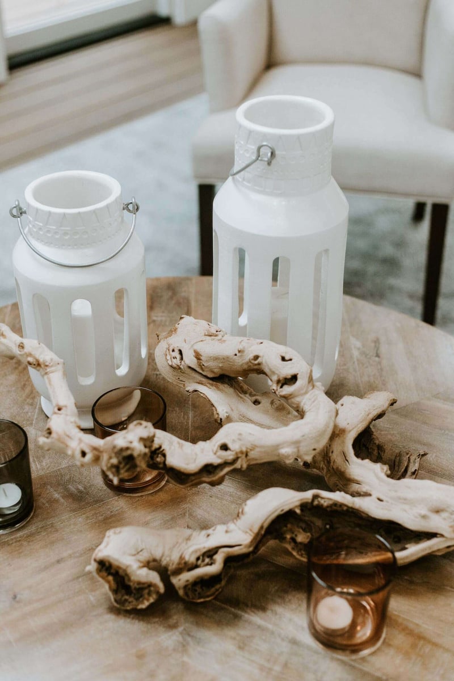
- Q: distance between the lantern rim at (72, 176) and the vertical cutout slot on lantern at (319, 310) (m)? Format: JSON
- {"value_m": 0.35}
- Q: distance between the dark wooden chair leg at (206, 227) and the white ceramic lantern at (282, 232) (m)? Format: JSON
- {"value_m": 1.05}
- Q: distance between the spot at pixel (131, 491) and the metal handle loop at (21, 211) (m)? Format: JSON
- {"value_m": 0.37}
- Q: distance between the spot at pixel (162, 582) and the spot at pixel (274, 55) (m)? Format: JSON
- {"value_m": 1.55}
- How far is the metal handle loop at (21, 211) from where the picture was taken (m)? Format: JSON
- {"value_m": 1.41}
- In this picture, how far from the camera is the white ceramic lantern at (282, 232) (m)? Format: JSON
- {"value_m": 1.36}
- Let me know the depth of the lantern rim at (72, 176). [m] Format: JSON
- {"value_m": 1.43}
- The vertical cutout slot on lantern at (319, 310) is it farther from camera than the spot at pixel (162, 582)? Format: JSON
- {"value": true}
